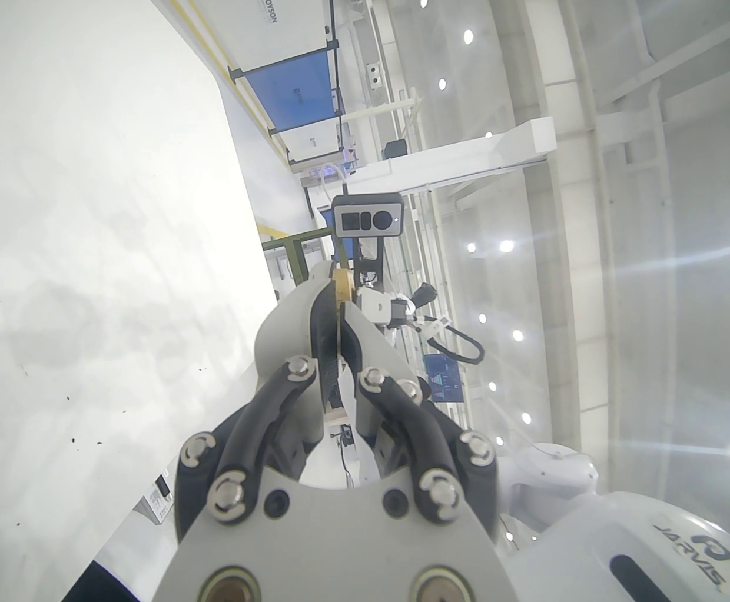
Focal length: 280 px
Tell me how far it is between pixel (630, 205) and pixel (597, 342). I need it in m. 1.71
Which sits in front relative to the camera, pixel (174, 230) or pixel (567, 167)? pixel (174, 230)
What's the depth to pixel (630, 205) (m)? 2.87
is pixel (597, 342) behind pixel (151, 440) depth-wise yes
